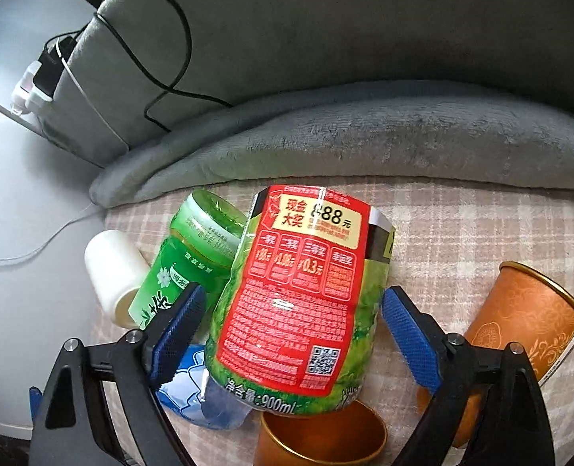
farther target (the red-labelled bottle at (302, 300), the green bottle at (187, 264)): The green bottle.
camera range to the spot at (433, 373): 5.8 centimetres.
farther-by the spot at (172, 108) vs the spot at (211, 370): 8.7 centimetres.
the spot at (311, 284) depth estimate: 8.2 centimetres.
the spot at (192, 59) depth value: 11.6 centimetres.
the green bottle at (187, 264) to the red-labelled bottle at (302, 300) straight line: 7.5 centimetres.
